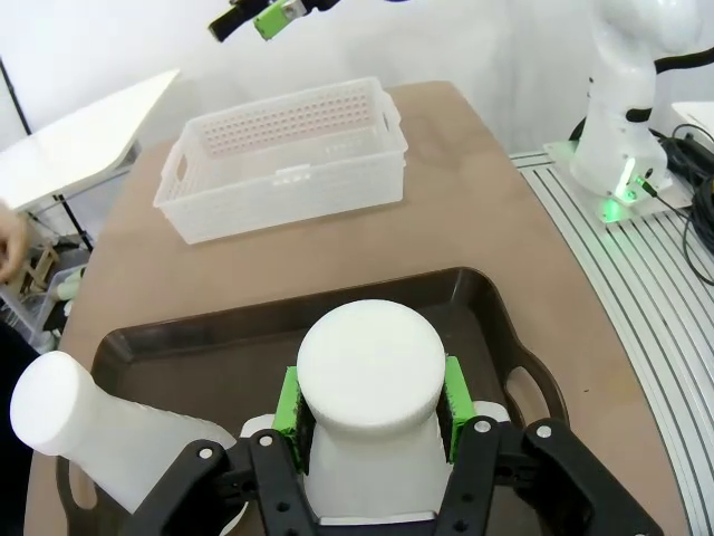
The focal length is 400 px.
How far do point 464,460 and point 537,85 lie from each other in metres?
1.67

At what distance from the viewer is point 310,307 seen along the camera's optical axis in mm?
354

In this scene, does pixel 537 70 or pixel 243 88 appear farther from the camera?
pixel 537 70

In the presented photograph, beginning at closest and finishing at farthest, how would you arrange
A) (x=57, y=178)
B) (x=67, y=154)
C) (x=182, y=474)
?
(x=182, y=474), (x=57, y=178), (x=67, y=154)

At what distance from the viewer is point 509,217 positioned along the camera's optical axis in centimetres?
42.9

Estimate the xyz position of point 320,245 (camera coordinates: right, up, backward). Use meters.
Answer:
(-0.039, 0.030, -0.432)

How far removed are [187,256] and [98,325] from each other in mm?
137

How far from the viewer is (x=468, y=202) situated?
451 millimetres

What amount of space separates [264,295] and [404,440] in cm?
29.1

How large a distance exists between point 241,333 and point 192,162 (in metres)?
0.30

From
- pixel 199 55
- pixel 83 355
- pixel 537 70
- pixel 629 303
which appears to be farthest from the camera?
pixel 537 70

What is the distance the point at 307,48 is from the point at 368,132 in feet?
2.51

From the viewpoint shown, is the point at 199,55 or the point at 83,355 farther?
the point at 199,55

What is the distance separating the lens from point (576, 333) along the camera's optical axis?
32.2 centimetres

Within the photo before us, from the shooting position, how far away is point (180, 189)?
0.47 m

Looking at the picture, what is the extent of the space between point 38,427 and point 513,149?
1.78 meters

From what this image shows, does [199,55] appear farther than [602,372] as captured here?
Yes

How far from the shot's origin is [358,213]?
45.9cm

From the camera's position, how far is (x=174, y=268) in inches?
17.29

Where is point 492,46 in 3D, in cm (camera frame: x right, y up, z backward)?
(48.8, 81.4, -123.6)

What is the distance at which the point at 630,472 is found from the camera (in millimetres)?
233

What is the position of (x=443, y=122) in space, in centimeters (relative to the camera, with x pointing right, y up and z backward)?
(13.2, 22.9, -57.6)

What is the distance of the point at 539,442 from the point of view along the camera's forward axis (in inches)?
3.76
